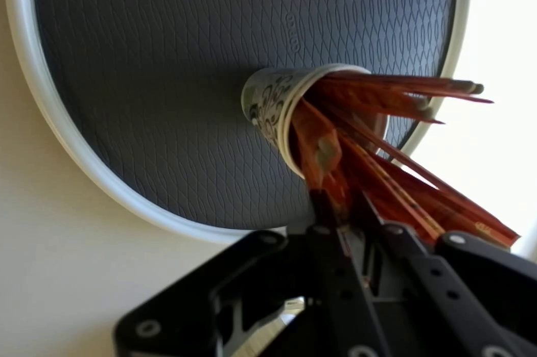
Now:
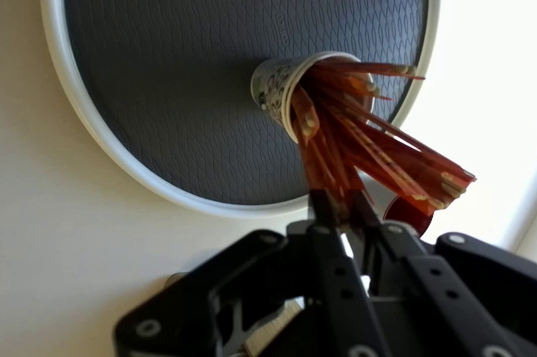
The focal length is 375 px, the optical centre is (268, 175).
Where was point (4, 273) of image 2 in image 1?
out of view
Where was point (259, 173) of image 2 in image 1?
[259, 194]
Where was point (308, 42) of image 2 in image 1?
[321, 49]
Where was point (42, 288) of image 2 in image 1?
[2, 322]
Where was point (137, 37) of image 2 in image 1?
[122, 34]
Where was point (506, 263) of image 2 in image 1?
on the gripper
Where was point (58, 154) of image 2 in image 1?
[24, 168]
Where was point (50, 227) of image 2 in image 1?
[13, 252]
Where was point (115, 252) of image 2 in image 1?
[89, 281]
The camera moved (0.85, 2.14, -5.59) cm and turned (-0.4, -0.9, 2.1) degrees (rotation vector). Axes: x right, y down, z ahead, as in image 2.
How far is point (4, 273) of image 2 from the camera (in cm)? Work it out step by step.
Match in image 1: out of view, so can't triangulate
Estimated depth ≈ 40.0 cm
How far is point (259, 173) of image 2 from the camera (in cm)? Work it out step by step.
Match in image 1: (259, 194)
Lens distortion: small
Without the rotation = (259, 194) rotated by (0.4, 0.9, -2.1) degrees = (266, 192)
Parallax in y = 192 − 173 = 19 px
Pixels from centre = 192 − 175 = 17 px
Depth = (focal length × move down − pixels from centre × move ahead) / parallax = (375 × 2.14 − 17 × (-5.59)) / 19 = (802.5 − (-95.03)) / 19 = 897.53 / 19 = 47.2 cm
